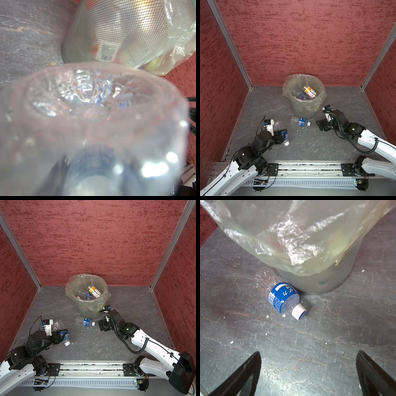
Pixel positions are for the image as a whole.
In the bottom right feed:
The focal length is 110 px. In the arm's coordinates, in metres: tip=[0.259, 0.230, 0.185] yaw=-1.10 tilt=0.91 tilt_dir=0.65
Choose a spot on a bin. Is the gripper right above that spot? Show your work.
Bin: pixel (321, 280)
Spot straight below the gripper: (323, 351)
Gap right in the image ≈ 0.012 m
Gap up in the image ≈ 0.127 m
Image right, in the arm's axes = (cos(yaw), sin(yaw)) = (cos(-1.10), sin(-1.10)) = (0.454, -0.891)
Image up, in the arm's axes = (-sin(yaw), cos(yaw)) = (0.891, 0.454)
Move = gap right × image right + gap up × image up = 0.012 × (0.454, -0.891) + 0.127 × (0.891, 0.454) = (0.119, 0.047) m
New position = tip + move = (0.259, 0.230) + (0.119, 0.047) = (0.378, 0.277) m
Distance to move = √(0.119² + 0.047²) = 0.128 m
Lined up (within 0.02 m)? 0.128 ≥ 0.02, so no
